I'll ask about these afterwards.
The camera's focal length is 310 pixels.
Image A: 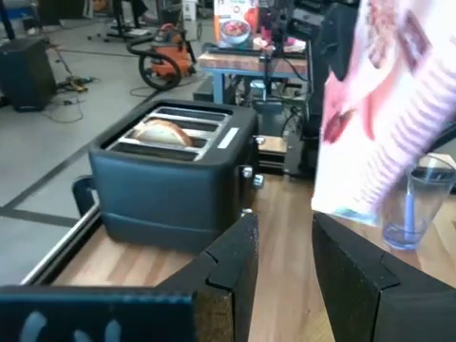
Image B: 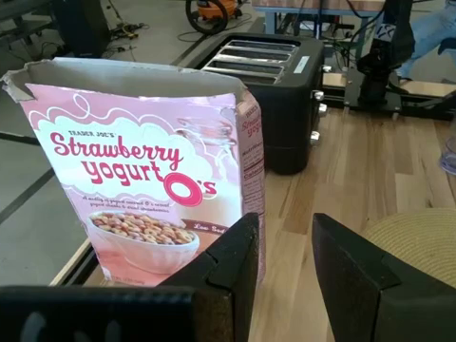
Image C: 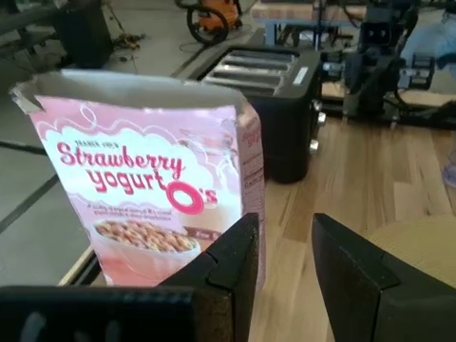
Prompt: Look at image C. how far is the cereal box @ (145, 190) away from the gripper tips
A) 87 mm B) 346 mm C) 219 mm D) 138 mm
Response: C) 219 mm

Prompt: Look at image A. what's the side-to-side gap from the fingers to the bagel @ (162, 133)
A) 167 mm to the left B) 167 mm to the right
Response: A) 167 mm to the left

